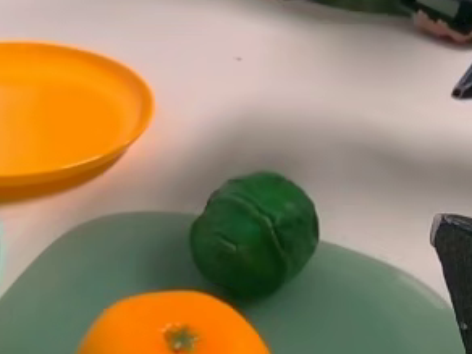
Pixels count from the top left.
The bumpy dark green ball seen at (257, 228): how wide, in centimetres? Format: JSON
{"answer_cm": 6.0}
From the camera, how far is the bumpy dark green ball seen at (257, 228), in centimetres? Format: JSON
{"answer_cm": 28.1}
